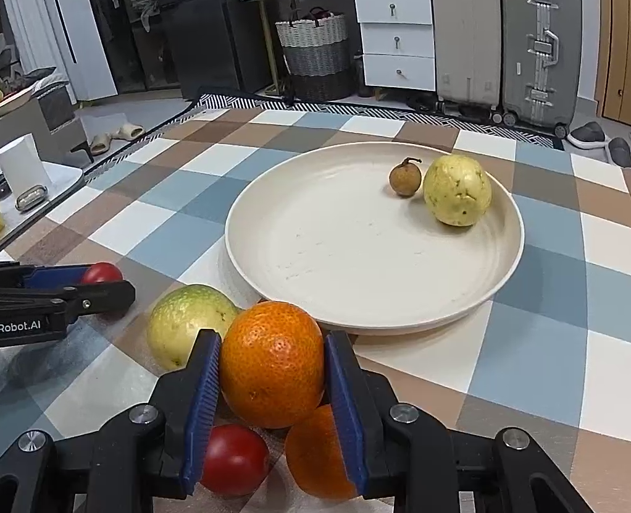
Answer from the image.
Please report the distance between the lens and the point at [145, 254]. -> About 28.7 centimeters.
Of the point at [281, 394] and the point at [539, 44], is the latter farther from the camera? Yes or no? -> Yes.
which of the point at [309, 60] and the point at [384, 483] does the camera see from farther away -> The point at [309, 60].
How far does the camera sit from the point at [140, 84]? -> About 250.9 centimeters.
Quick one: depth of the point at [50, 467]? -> About 5.5 centimeters.
